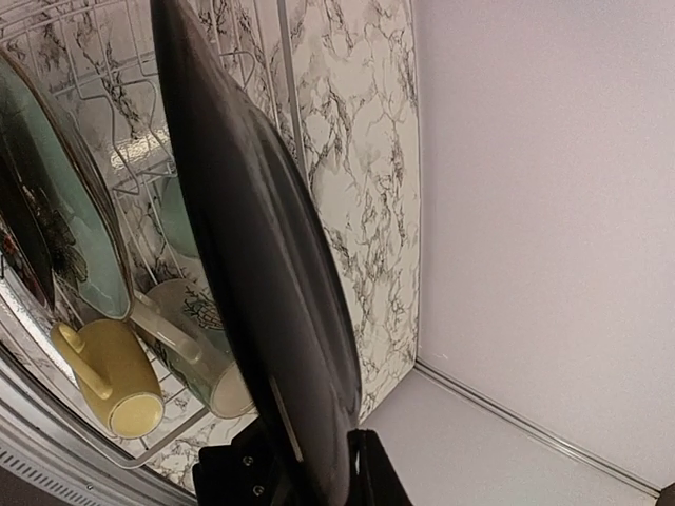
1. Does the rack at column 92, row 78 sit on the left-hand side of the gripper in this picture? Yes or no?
yes
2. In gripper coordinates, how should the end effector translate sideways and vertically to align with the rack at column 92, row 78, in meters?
left 0.224, up 0.136
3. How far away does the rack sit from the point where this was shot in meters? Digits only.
0.231
